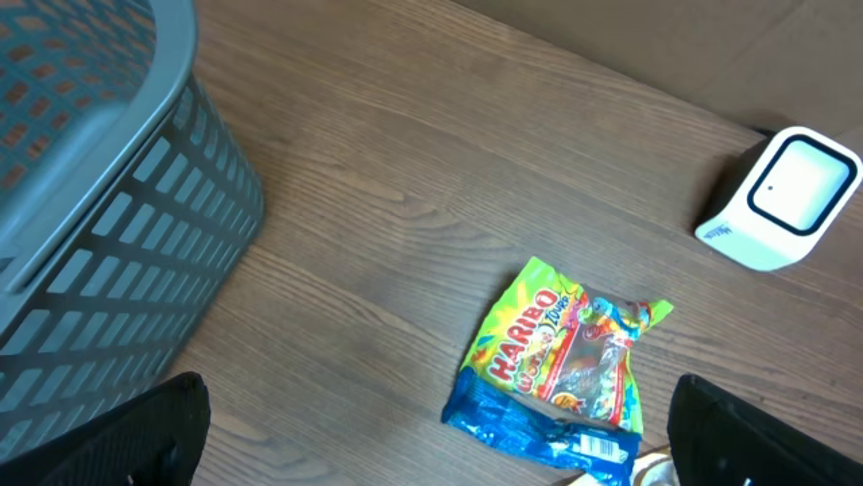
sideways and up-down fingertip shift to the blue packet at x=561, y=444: Right by 119 mm, down by 271 mm
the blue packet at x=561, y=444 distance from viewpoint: 402 mm
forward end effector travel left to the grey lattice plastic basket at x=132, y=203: 155 mm
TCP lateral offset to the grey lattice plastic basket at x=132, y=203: Left by 165 mm
